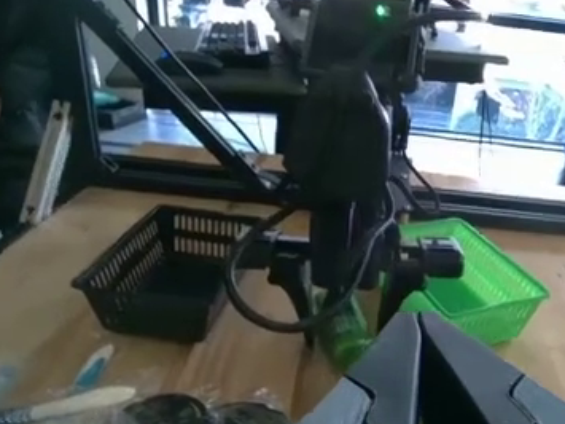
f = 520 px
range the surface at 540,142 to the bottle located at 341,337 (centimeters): 345.9
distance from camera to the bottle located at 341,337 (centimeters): 41.2
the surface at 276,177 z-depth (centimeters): 68.7
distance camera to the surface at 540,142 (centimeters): 334.4
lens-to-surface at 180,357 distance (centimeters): 42.2
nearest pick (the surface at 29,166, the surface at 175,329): surface at 175,329
